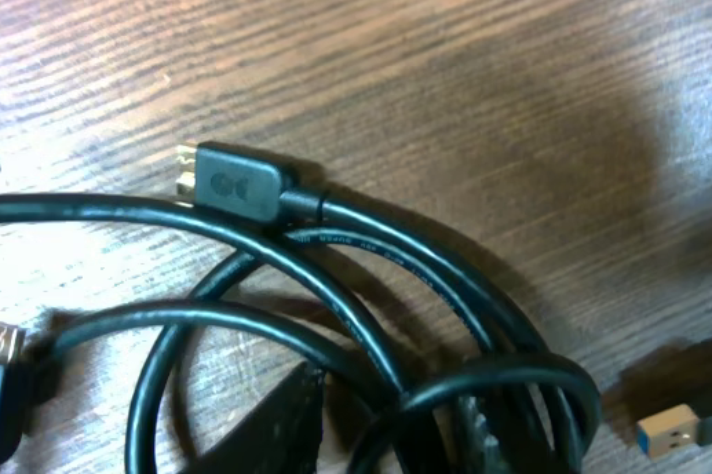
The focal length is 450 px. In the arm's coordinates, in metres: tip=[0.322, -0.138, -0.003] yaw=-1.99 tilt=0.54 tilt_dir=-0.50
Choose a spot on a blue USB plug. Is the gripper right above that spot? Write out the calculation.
Blue USB plug: pixel (701, 416)
Going straight down, the gripper lands at: (389, 384)
Error right in the image ≈ 0.071 m
Error up in the image ≈ -0.008 m
Image right, in the arm's axes = (cos(yaw), sin(yaw)) = (cos(-1.99), sin(-1.99)) = (-0.407, -0.913)
Image up, in the arm's axes = (-sin(yaw), cos(yaw)) = (0.913, -0.407)
Move = error right × image right + error up × image up = 0.071 × (-0.407, -0.913) + (-0.008) × (0.913, -0.407) = (-0.036, -0.062) m
Goal = tip + move = (0.322, -0.138) + (-0.036, -0.062) = (0.286, -0.200) m
Length of the move = √((-0.036)² + (-0.062)²) = 0.072 m
Lined up (within 0.02 m)? 0.072 ≥ 0.02, so no
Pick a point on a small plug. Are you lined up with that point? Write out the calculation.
Small plug: pixel (234, 182)
Going straight down, the gripper lands at: (389, 384)
Error right in the image ≈ -0.034 m
Error up in the image ≈ 0.044 m
Image right, in the arm's axes = (cos(yaw), sin(yaw)) = (cos(-1.99), sin(-1.99)) = (-0.407, -0.913)
Image up, in the arm's axes = (-sin(yaw), cos(yaw)) = (0.913, -0.407)
Move = error right × image right + error up × image up = -0.034 × (-0.407, -0.913) + 0.044 × (0.913, -0.407) = (0.054, 0.013) m
Goal = tip + move = (0.322, -0.138) + (0.054, 0.013) = (0.376, -0.125) m
Length of the move = √(0.054² + 0.013²) = 0.056 m
Lined up (within 0.02 m)? 0.056 ≥ 0.02, so no
